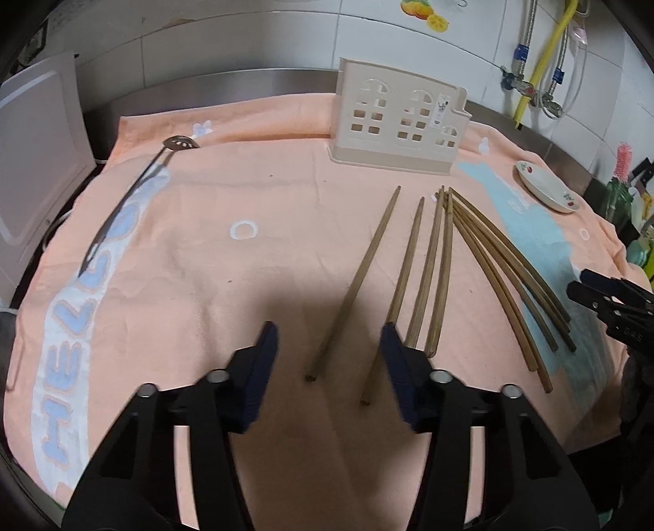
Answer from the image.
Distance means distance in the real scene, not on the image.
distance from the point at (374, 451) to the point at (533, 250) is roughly 12.3 inches
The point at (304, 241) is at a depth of 8.4 inches.
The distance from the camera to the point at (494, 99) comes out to 15.0 inches.
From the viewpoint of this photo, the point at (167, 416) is 2.3 inches away.
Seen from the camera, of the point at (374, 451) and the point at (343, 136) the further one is the point at (343, 136).
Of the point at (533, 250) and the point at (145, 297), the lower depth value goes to the point at (145, 297).
